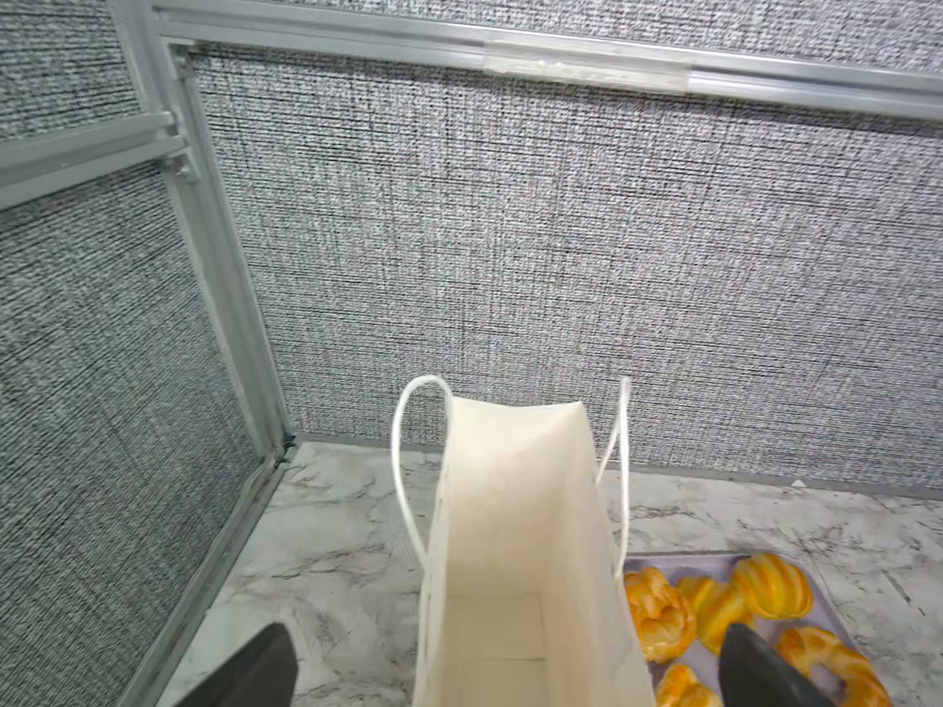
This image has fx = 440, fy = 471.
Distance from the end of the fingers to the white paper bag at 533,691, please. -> 0.394 m
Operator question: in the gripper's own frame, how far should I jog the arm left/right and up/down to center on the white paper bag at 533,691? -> 0.035 m to the right / 0.341 m down
